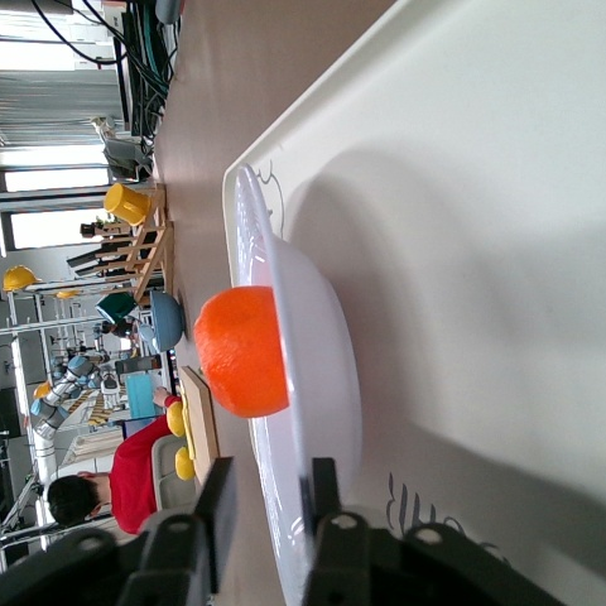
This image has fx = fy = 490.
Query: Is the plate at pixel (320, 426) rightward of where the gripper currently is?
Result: Yes.
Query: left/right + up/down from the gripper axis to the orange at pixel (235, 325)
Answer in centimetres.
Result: The gripper should go 2.1 cm left and 4.3 cm up.
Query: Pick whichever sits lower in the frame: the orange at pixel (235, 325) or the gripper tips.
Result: The gripper tips are lower in the frame.
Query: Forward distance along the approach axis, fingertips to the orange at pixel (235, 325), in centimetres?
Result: Roughly 6.8 cm ahead of the tips.
